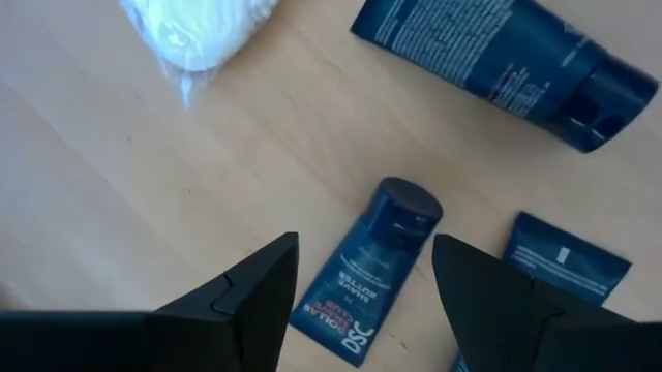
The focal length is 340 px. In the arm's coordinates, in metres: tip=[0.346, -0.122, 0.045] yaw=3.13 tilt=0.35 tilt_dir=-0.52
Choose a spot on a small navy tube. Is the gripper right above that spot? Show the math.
Small navy tube: pixel (374, 266)
Spot straight below the gripper: (380, 225)
Gap right in the image ~ -0.003 m
Gap up in the image ~ -0.019 m
Image right, in the arm's axes = (cos(yaw), sin(yaw)) = (cos(3.13), sin(3.13)) = (-1.000, 0.012)
Image up, in the arm's axes = (-sin(yaw), cos(yaw)) = (-0.012, -1.000)
Move = gap right * image right + gap up * image up = -0.003 * (-1.000, 0.012) + (-0.019) * (-0.012, -1.000) = (0.003, 0.019) m
Goal = tip + move = (0.346, -0.122) + (0.003, 0.019) = (0.349, -0.103) m
Distance to move = sqrt(0.003**2 + 0.019**2) = 0.019 m
Lined up (within 0.02 m)? 0.019 < 0.02, so yes
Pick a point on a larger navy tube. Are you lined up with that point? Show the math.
Larger navy tube: pixel (501, 62)
Spot straight below the gripper: (380, 225)
Gap right in the image ~ 0.040 m
Gap up in the image ~ 0.059 m
Image right, in the arm's axes = (cos(yaw), sin(yaw)) = (cos(3.13), sin(3.13)) = (-1.000, 0.012)
Image up, in the arm's axes = (-sin(yaw), cos(yaw)) = (-0.012, -1.000)
Move = gap right * image right + gap up * image up = 0.040 * (-1.000, 0.012) + 0.059 * (-0.012, -1.000) = (-0.041, -0.059) m
Goal = tip + move = (0.346, -0.122) + (-0.041, -0.059) = (0.305, -0.181) m
Distance to move = sqrt((-0.041)**2 + (-0.059)**2) = 0.072 m
Lined up (within 0.02 m)? 0.072 >= 0.02, so no
